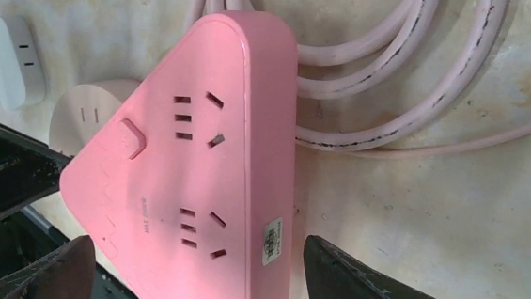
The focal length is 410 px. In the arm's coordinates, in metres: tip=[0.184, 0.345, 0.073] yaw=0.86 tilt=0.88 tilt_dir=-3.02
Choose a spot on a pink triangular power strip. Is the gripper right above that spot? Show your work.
Pink triangular power strip: pixel (179, 180)
Where the gripper would land: (204, 241)
Error right in the picture ≈ -0.012 m
Error up in the picture ≈ 0.021 m
Picture right, in the arm's axes = (cos(yaw), sin(yaw)) = (cos(0.86), sin(0.86)) = (0.652, 0.758)
Picture up, in the arm's axes = (-sin(yaw), cos(yaw)) = (-0.758, 0.652)
Move = error right × picture right + error up × picture up = -0.012 × (0.652, 0.758) + 0.021 × (-0.758, 0.652) = (-0.024, 0.005) m
New position = tip + move = (0.184, 0.345) + (-0.024, 0.005) = (0.160, 0.350) m
Length of the move = √((-0.024)² + 0.005²) = 0.025 m
Lined up (within 0.02 m)? 0.025 ≥ 0.02, so no
